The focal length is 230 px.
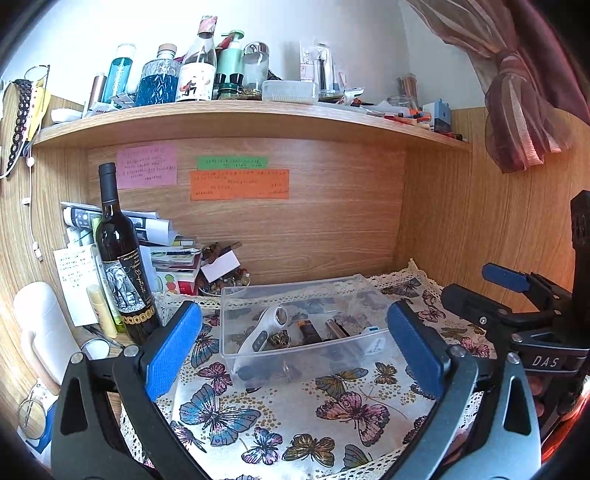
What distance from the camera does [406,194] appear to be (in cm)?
54.3

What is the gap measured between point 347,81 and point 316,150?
0.178 m

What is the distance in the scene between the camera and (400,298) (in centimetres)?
46.2

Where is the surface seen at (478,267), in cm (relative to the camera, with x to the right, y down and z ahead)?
(35.9, 5.6, 33.6)

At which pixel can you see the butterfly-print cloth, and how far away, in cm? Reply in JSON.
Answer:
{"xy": [280, 410], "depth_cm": 21.4}

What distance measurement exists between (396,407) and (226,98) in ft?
1.453

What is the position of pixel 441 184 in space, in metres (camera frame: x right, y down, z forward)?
(0.325, -0.122, 0.420)

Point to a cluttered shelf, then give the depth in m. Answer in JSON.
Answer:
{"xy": [236, 118], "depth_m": 0.247}

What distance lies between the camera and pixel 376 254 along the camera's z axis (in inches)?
23.20

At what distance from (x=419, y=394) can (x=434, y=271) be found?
0.314m

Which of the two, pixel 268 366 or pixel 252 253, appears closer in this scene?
pixel 268 366

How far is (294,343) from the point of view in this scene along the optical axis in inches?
13.08

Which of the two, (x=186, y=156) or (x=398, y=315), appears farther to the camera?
(x=186, y=156)

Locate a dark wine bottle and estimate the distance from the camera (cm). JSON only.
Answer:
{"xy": [122, 266], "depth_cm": 24.5}

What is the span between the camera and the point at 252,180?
0.449m

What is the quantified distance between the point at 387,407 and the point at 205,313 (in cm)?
33.2

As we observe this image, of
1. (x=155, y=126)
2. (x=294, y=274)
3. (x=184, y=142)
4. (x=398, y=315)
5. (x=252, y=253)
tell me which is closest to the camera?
(x=398, y=315)

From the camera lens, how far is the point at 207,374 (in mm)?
253

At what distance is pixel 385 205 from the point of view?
1.809 feet

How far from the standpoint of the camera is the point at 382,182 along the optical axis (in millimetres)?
529
